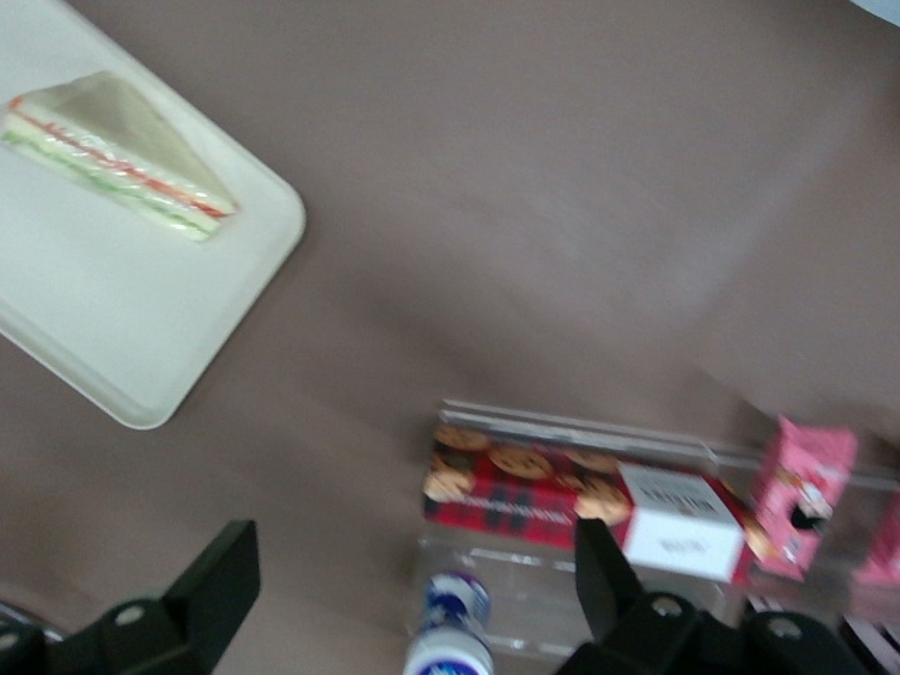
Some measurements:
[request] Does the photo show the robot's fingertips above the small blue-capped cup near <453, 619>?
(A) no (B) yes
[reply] (B)
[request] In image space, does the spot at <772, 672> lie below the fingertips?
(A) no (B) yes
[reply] (B)
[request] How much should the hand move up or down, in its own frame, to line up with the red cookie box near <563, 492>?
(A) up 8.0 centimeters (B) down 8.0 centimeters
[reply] (B)
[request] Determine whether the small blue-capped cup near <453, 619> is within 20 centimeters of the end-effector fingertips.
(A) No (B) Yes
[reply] (A)
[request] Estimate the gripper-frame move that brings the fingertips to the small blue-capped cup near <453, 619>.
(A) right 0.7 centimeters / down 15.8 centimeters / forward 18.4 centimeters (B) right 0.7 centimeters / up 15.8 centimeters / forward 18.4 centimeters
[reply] (A)
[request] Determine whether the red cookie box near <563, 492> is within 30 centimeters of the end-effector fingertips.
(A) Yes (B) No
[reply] (A)
